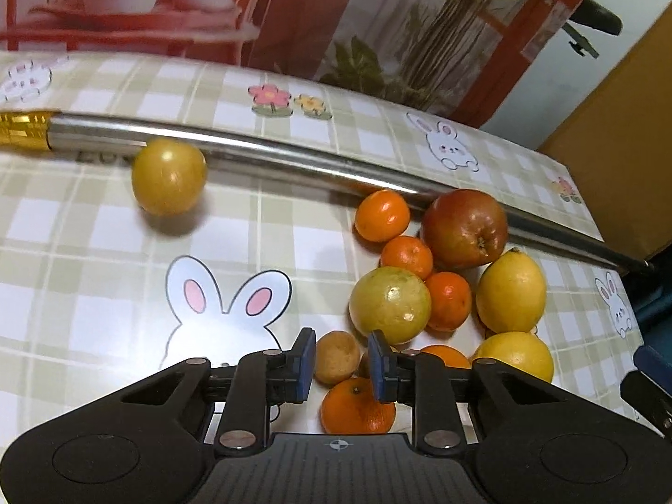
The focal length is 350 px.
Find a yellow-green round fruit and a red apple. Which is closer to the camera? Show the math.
Yellow-green round fruit: pixel (389, 300), depth: about 18.3 cm
Red apple: pixel (463, 226), depth: about 22.0 cm
Comparison: 18.3 < 22.0
Closer to the camera: yellow-green round fruit
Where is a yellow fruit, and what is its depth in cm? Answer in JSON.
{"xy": [521, 350], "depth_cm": 18.6}
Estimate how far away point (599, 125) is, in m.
0.45
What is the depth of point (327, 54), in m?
0.50
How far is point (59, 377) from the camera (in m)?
0.12
